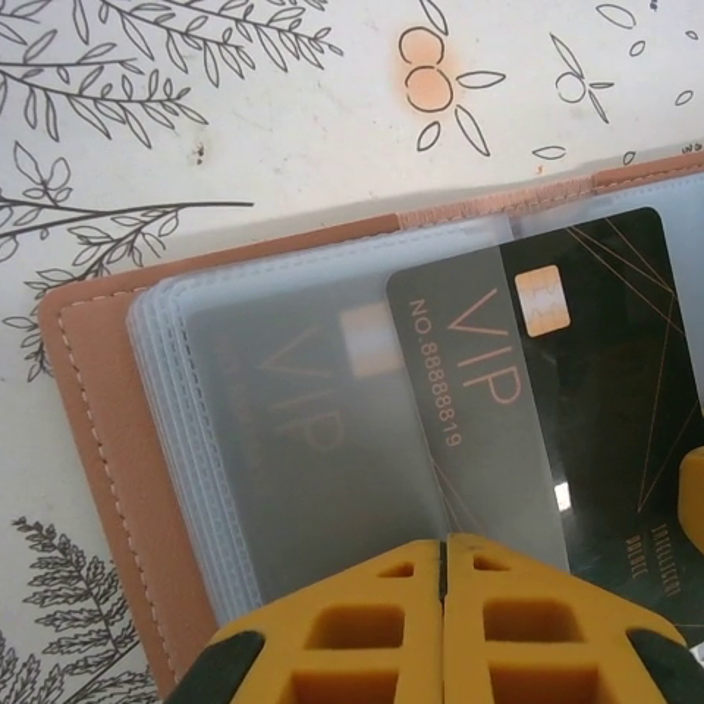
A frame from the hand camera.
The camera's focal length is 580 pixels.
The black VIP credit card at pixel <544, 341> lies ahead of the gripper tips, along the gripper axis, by 2cm.
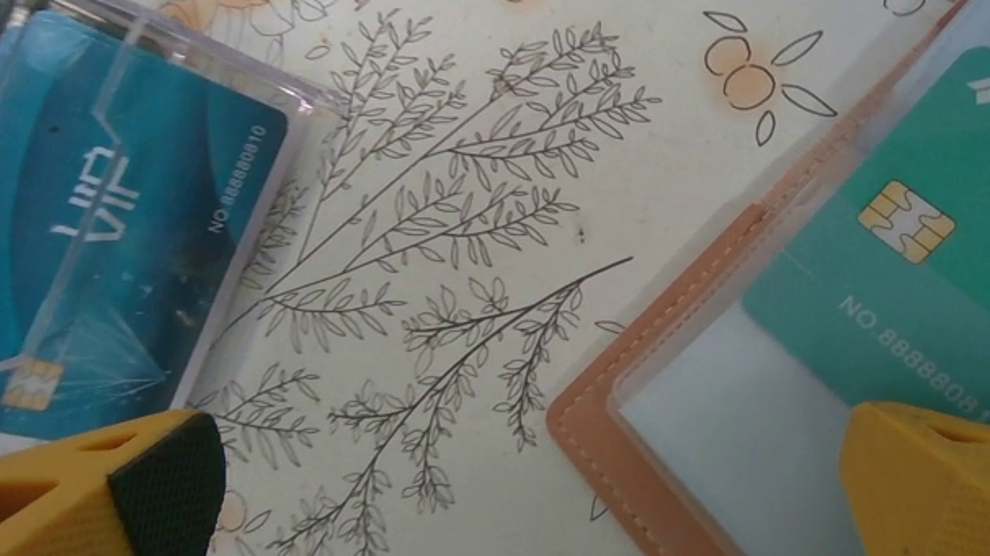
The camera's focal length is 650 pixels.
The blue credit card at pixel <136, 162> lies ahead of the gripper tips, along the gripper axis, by 6cm.
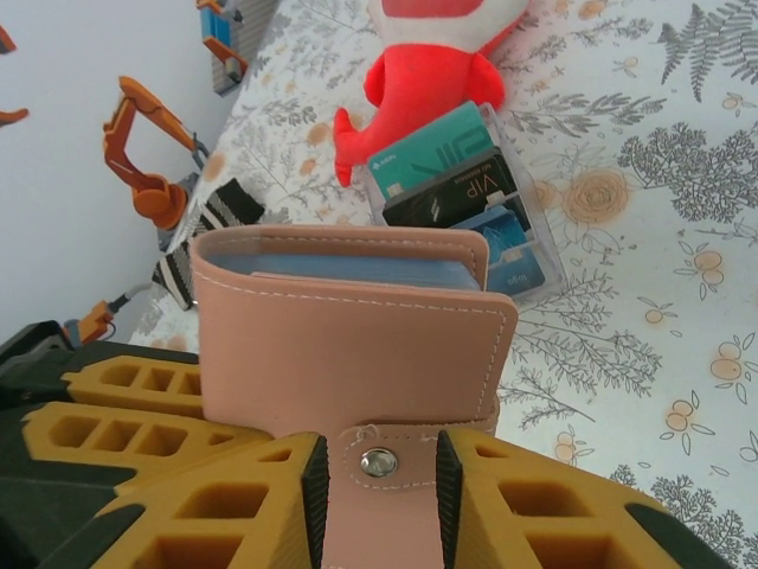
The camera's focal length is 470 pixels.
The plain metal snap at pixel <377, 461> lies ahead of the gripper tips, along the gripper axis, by 2cm.
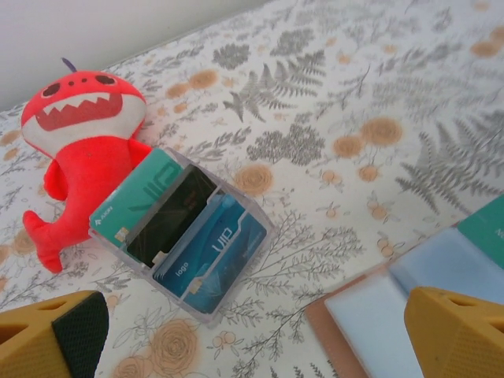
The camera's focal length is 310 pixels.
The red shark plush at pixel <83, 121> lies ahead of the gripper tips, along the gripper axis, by 24cm.
